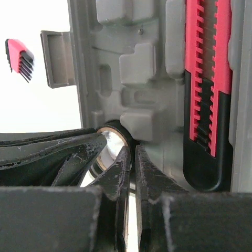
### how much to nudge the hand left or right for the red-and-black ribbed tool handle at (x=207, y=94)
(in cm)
3.9 right

